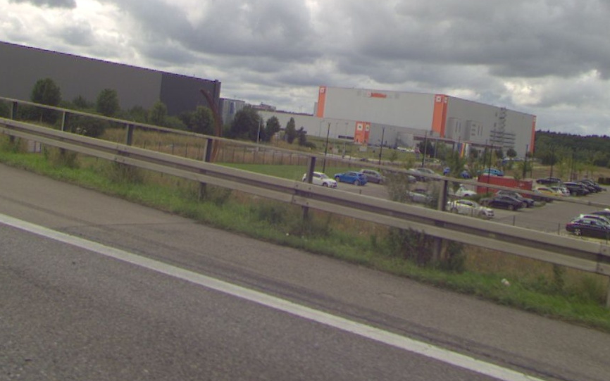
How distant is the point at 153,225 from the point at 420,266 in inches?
132

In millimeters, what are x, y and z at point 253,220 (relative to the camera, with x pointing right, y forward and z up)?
(-752, 10046, -405)

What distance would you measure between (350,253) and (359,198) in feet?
2.65

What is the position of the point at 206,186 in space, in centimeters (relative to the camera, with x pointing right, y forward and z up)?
(-153, 1082, 7)

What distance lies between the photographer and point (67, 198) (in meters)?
10.0

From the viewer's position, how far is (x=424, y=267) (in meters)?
8.50

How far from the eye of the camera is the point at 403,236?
8.80 m

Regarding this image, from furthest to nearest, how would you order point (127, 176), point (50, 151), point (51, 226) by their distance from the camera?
point (50, 151)
point (127, 176)
point (51, 226)

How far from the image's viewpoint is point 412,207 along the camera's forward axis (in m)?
8.71

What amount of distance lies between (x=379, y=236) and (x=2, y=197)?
5.08 meters

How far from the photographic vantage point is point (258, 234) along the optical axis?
9319mm

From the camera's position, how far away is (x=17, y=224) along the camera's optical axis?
757 cm

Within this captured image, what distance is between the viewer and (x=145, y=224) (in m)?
8.73

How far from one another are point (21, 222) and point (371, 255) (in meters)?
4.14

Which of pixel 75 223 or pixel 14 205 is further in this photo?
pixel 14 205

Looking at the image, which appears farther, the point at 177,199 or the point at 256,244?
the point at 177,199

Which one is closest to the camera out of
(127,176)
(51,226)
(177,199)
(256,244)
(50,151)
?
(51,226)

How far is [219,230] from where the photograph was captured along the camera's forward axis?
930 centimetres

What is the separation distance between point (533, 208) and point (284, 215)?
236 ft

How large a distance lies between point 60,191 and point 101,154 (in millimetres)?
1773

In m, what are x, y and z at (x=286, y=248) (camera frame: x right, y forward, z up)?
(-0.24, 8.68, -0.67)

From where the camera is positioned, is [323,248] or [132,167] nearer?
[323,248]

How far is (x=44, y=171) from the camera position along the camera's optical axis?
1261cm
